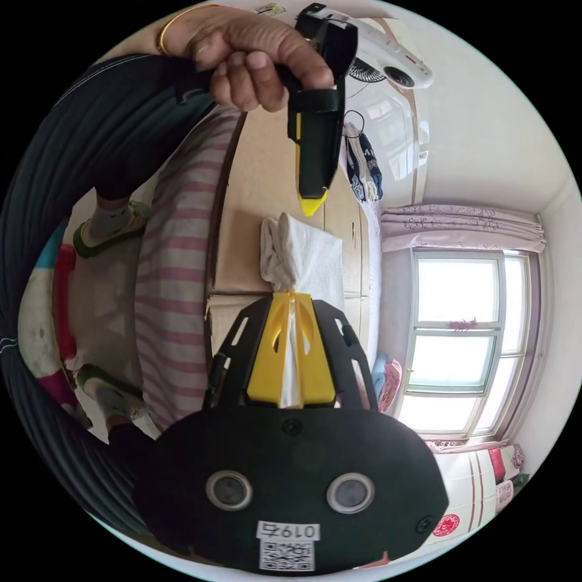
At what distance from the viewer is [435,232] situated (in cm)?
184.3

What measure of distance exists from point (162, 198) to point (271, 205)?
0.235 m

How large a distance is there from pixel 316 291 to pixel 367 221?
1188 millimetres

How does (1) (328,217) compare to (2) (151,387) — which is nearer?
(2) (151,387)

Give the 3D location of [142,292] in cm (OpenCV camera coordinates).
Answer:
(-35.3, -0.7, 31.2)

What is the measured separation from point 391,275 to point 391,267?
13.4 centimetres

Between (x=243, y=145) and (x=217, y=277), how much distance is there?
23.0cm

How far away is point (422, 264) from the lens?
235.1 cm

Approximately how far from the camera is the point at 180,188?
0.716 feet

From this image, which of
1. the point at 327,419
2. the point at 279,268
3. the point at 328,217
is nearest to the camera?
the point at 327,419

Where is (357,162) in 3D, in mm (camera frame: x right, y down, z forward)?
(405, -818, 818)

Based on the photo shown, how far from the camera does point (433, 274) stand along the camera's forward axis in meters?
2.256

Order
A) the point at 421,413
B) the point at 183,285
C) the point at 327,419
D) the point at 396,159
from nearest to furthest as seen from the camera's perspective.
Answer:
the point at 327,419
the point at 183,285
the point at 396,159
the point at 421,413

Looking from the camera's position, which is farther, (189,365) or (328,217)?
(328,217)

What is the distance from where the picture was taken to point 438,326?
2.196m

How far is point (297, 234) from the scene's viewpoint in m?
0.281

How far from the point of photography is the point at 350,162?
2.759 ft

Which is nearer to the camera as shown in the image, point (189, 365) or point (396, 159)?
point (189, 365)

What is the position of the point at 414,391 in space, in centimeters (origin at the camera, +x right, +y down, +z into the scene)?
(215.5, 168.0, 225.7)

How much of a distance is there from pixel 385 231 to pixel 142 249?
2800 mm

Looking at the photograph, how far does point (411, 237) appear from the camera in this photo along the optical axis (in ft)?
6.694

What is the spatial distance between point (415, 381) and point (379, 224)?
266.9 cm

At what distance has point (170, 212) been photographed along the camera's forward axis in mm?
221
